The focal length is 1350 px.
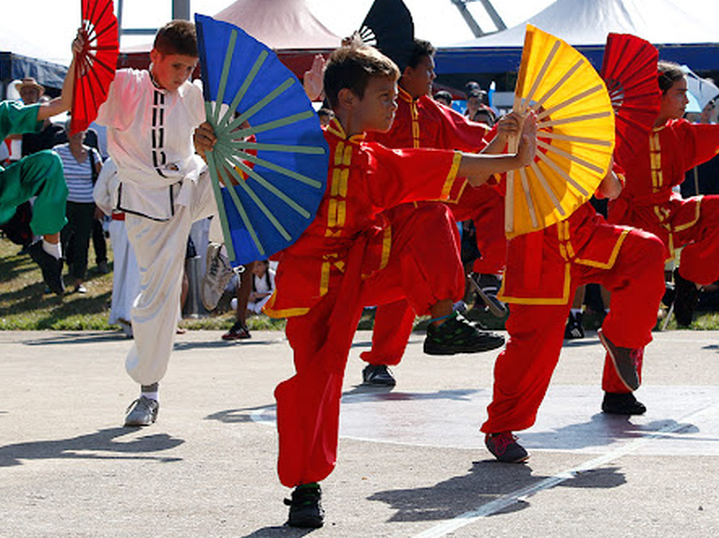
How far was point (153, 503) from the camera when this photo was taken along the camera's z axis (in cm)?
488

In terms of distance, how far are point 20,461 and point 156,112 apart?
2074 mm

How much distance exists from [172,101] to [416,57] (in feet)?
4.49

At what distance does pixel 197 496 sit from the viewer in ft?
16.4

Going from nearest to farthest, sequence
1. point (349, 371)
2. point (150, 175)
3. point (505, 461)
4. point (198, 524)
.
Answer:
1. point (198, 524)
2. point (505, 461)
3. point (150, 175)
4. point (349, 371)

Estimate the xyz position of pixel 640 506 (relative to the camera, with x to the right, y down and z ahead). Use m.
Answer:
(0.98, 0.83, 4.77)

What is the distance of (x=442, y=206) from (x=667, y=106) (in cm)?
256

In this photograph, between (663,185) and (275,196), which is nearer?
(275,196)

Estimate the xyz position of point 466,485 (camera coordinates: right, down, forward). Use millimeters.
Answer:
(416, 842, 5263)

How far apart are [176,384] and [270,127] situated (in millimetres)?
4307

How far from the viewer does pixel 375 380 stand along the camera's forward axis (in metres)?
8.49

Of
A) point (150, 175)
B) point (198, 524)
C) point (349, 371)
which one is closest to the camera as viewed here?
point (198, 524)

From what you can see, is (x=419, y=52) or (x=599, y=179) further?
(x=419, y=52)

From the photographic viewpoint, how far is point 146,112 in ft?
23.0

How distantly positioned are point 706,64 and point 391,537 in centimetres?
1729

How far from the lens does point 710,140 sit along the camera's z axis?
24.9ft

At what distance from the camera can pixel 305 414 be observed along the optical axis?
4.63 m

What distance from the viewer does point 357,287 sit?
489 cm

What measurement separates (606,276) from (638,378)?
1.75 feet

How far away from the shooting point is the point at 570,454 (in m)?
5.92

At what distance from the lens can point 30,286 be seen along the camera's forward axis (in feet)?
51.6

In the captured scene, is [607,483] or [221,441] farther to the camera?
[221,441]

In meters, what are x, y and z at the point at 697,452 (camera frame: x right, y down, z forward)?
(1.45, 0.79, 5.83)
